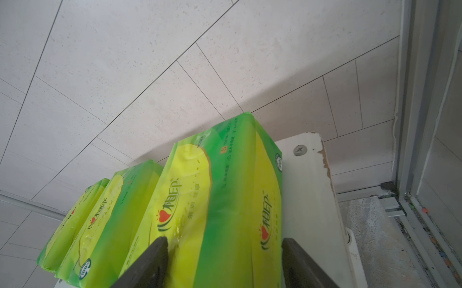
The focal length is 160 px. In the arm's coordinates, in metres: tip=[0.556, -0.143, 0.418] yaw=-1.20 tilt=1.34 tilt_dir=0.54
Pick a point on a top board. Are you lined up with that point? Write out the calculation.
Top board: pixel (307, 186)
Where the gripper would land if lowered straight down: (224, 244)
Error right in the picture ≈ 0.051 m
Error up in the picture ≈ 0.045 m
Picture right, in the arm's axes = (cos(yaw), sin(yaw)) = (cos(-1.20), sin(-1.20)) = (0.362, -0.932)
Picture up, in the arm's axes = (-sin(yaw), cos(yaw)) = (0.932, 0.362)
Move = error right × picture right + error up × picture up = 0.051 × (0.362, -0.932) + 0.045 × (0.932, 0.362) = (0.060, -0.031) m
New position = tip + move = (0.556, -0.143) + (0.060, -0.031) = (0.616, -0.174) m
Length of the move = √(0.060² + (-0.031)²) = 0.068 m
Lined up (within 0.02 m)? 0.068 ≥ 0.02, so no
